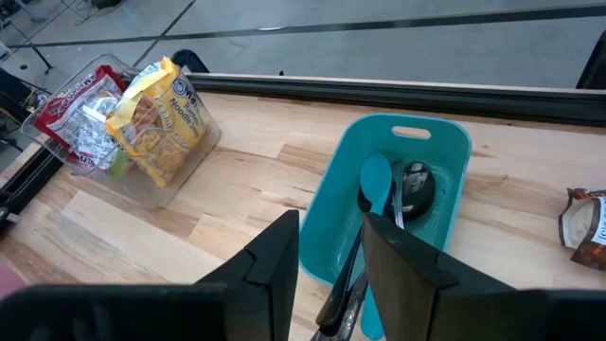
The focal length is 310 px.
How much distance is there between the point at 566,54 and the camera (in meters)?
1.294

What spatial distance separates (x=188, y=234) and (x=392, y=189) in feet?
0.780

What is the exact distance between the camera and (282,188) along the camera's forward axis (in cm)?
34.8

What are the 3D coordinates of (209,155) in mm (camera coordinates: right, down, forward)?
(-129, -23, 424)

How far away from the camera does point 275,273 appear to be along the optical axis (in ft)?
0.209

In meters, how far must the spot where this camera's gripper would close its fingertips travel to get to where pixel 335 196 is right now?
0.170

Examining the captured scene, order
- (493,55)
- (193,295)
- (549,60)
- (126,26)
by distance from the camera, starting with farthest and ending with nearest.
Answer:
(126,26), (493,55), (549,60), (193,295)

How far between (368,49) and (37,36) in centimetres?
530.3

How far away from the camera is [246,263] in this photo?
0.067m

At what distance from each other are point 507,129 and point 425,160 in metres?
0.085

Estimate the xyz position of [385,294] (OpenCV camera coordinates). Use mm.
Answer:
(22, 32, 82)

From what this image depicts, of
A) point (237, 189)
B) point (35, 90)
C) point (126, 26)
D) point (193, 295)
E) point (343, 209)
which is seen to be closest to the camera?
point (193, 295)

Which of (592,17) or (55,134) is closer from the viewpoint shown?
(55,134)

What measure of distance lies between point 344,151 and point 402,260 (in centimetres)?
21.5

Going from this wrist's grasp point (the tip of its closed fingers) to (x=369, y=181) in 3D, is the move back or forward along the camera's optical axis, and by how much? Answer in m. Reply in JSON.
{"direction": "forward", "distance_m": 0.183}

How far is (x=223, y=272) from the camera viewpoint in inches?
2.50

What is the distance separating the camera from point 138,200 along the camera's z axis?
1.298ft

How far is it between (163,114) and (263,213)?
0.157 m

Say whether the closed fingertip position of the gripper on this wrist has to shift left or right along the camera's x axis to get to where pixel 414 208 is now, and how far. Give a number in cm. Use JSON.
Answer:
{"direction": "right", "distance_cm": 8.5}

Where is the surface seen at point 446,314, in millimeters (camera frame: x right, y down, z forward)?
(25, 25, 54)

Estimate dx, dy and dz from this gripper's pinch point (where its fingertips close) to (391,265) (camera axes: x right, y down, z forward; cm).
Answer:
(1.2, 0.5, -3.2)

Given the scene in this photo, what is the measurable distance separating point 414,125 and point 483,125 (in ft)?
0.295

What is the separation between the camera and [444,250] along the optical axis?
0.219m

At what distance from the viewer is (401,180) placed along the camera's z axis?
279 millimetres

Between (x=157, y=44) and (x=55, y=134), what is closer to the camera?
(x=55, y=134)

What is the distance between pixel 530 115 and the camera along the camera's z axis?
0.287m
